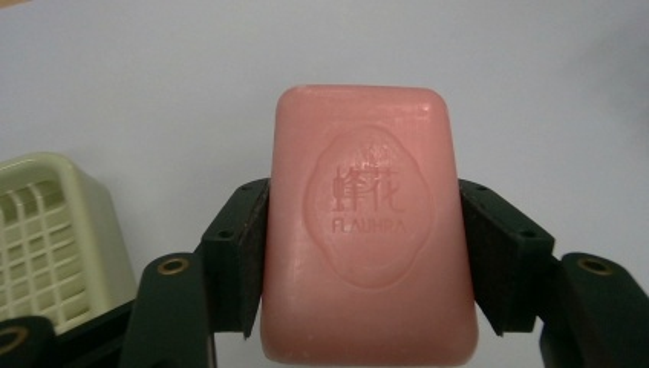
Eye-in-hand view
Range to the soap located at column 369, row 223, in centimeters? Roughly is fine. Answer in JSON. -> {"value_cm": 7}
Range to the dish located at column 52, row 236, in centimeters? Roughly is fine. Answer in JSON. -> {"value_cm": 16}
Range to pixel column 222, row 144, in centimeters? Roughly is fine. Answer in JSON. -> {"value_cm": 21}
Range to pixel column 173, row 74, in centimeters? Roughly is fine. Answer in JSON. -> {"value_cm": 24}
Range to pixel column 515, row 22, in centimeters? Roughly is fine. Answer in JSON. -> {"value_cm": 29}
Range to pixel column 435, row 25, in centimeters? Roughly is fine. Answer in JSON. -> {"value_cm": 28}
